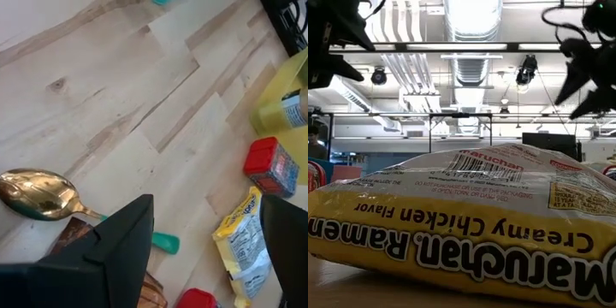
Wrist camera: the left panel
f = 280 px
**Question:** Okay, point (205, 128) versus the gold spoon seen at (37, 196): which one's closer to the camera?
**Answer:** gold spoon seen at (37, 196)

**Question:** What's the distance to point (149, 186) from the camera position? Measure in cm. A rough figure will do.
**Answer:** 32

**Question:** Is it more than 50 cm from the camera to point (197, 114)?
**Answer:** No

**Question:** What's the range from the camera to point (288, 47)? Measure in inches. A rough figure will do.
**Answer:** 23

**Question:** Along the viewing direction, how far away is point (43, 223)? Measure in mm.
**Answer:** 254

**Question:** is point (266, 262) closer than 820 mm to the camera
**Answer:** Yes

